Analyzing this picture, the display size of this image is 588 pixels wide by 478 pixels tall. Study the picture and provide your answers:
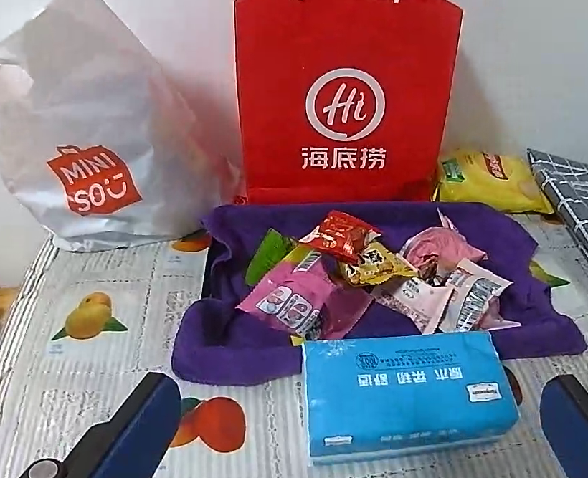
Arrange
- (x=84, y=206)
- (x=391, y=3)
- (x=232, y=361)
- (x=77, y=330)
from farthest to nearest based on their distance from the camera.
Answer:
(x=84, y=206) → (x=77, y=330) → (x=391, y=3) → (x=232, y=361)

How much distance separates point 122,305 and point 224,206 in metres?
0.16

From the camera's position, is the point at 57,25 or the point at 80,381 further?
the point at 80,381

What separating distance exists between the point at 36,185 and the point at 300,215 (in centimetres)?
31.7

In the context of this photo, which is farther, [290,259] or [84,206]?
[84,206]

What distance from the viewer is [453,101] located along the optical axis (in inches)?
22.82

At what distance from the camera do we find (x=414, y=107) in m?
0.45

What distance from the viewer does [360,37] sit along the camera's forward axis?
40.0 centimetres

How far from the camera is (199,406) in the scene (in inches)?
13.74

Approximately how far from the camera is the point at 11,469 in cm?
28.9

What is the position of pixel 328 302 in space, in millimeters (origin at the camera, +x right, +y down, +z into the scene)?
(29, 54, 371)

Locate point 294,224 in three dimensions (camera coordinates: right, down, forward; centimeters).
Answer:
(0.0, -1.7, 51.3)

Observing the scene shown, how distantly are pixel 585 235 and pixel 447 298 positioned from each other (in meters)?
0.23

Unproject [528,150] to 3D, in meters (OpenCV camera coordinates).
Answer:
(0.367, -0.144, 0.618)

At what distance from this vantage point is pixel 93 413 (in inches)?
13.43

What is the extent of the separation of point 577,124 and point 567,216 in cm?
23.4

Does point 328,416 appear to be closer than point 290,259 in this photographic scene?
Yes

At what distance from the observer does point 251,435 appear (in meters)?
0.33

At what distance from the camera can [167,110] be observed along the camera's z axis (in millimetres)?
441

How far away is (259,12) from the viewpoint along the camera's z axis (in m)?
0.38

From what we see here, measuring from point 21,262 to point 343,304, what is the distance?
632mm

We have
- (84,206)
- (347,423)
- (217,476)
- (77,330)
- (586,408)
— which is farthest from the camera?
(84,206)

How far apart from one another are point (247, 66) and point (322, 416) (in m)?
0.33
